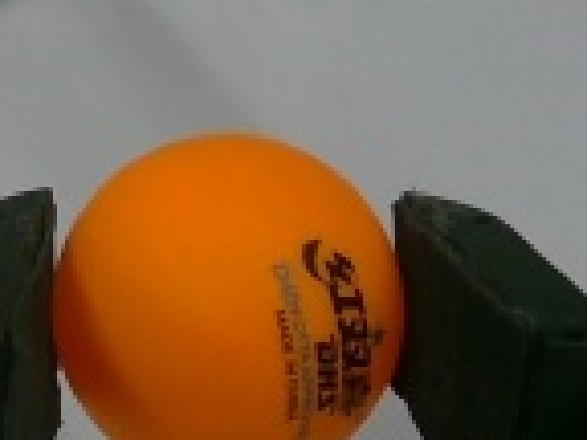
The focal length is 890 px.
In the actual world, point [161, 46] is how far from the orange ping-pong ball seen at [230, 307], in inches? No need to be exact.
~7 inches.

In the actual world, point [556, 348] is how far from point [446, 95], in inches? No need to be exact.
~7 inches.

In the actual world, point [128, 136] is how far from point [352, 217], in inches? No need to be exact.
~6 inches.

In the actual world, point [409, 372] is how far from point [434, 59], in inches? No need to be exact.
~6 inches.

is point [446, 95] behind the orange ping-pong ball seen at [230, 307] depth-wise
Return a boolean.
True

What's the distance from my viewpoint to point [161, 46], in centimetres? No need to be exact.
~23 centimetres.

